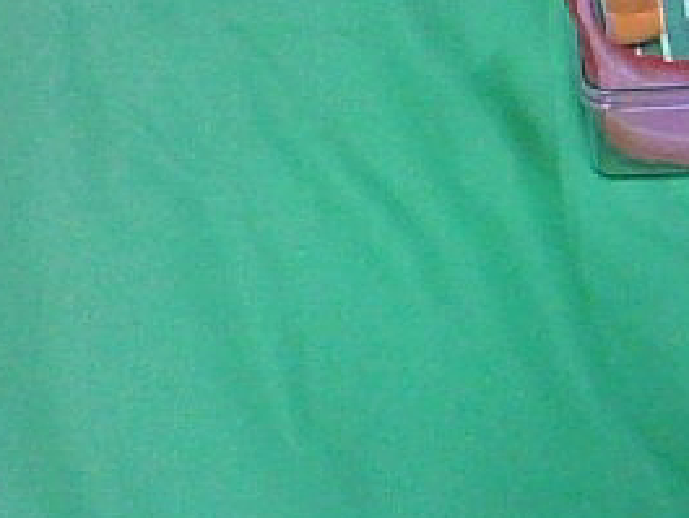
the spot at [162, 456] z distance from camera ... 16.1in
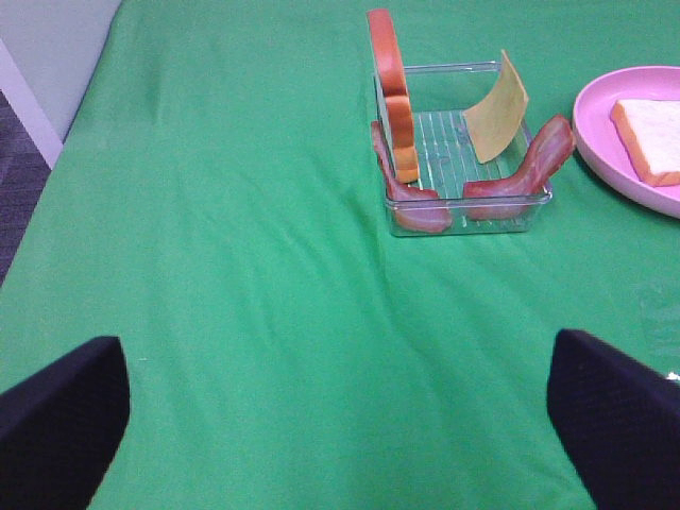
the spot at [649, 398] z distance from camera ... 3.5in
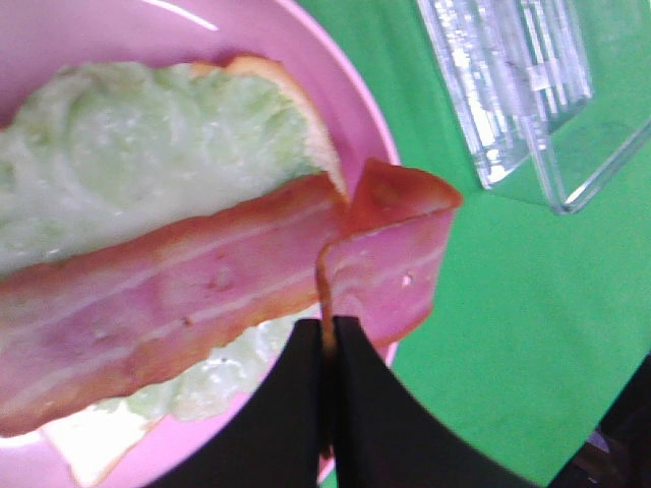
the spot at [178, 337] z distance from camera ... 6.2in
